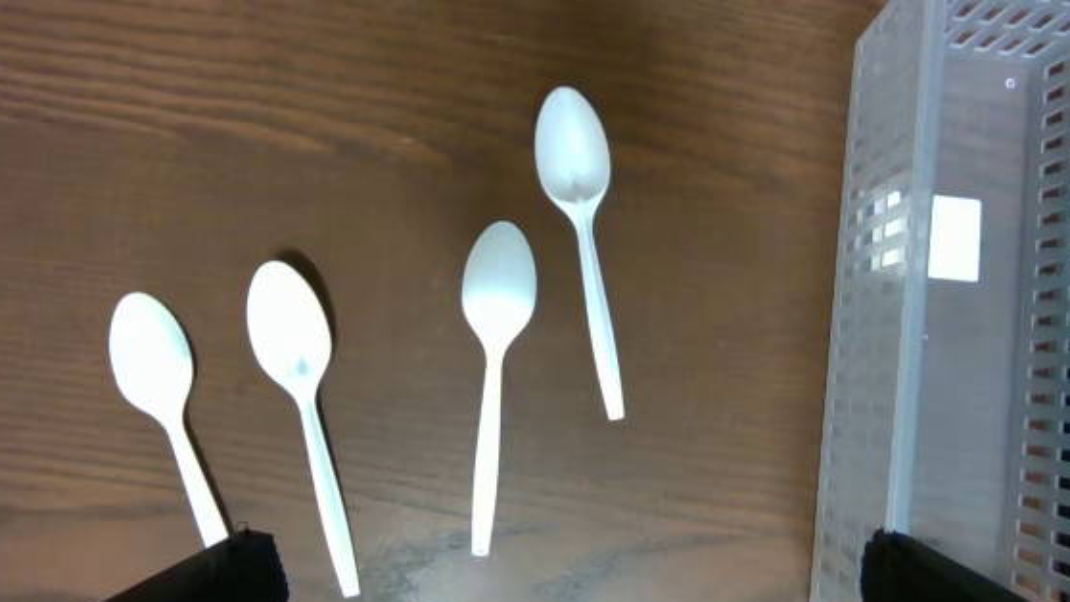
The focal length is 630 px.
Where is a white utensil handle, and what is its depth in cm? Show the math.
Position in the image: (332, 507)
Endpoints: (307, 400), (351, 595)
Span in the image = sqrt((351 - 307)^2 + (595 - 400)^2) = 200 px
Real span ≈ 9.9 cm
Distance = focal length * real span / span in the image = 630 * 9.9 / 200 = 31.2 cm
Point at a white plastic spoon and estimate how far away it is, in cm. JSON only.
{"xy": [497, 280], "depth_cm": 31.5}
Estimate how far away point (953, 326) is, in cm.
33.2
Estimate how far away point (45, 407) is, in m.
0.305
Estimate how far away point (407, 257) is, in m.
0.318
